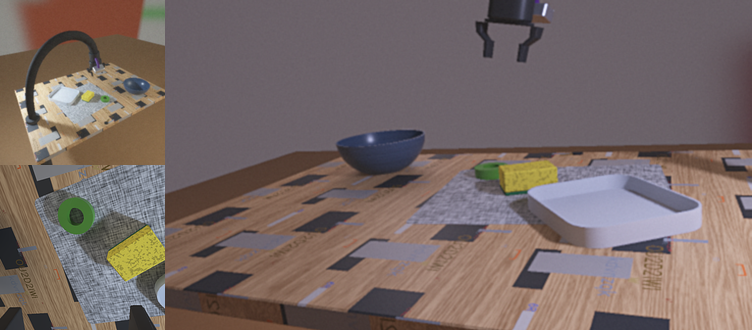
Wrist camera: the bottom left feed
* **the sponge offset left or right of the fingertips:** 8.4 cm right
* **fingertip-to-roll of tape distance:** 21.6 cm
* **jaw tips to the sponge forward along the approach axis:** 16.9 cm
